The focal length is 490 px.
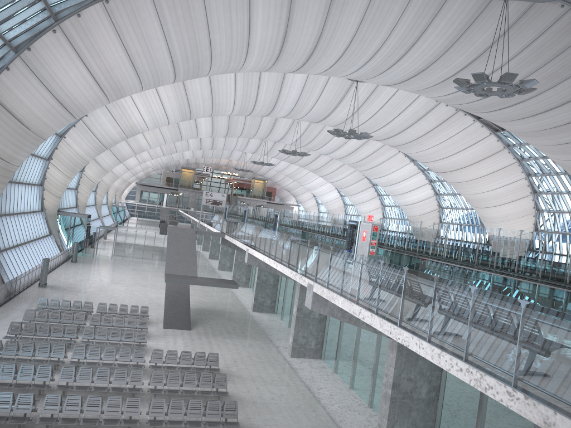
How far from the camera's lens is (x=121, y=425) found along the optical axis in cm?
1348

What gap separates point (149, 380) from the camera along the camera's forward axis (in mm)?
17077

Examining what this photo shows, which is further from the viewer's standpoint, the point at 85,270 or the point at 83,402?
the point at 85,270

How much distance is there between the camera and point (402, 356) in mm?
14221

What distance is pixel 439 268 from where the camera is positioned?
16.1m

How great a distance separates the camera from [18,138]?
25990 mm

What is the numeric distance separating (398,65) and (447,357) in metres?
27.1

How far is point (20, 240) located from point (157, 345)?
18875 millimetres

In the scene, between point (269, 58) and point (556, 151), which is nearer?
point (269, 58)

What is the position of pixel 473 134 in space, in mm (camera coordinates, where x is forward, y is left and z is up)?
(48273, -18317, 7811)

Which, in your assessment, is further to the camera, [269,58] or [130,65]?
[269,58]

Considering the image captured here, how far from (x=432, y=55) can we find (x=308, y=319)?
17.6 meters

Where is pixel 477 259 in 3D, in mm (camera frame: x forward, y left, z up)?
(16672, -6477, -1551)

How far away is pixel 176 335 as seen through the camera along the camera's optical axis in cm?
2464

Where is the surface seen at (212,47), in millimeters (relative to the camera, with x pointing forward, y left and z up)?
(27003, 4004, 9120)

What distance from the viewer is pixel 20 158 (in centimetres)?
2753

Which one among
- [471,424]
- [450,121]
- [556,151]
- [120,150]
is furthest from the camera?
[120,150]

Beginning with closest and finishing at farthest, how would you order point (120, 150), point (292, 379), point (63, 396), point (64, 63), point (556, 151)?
point (63, 396)
point (292, 379)
point (64, 63)
point (556, 151)
point (120, 150)

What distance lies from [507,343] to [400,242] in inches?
635

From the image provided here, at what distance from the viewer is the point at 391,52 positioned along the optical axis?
97.5 feet

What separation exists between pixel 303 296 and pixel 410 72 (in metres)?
17.1

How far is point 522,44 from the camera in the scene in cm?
2843

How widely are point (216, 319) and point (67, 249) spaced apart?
74.2 ft
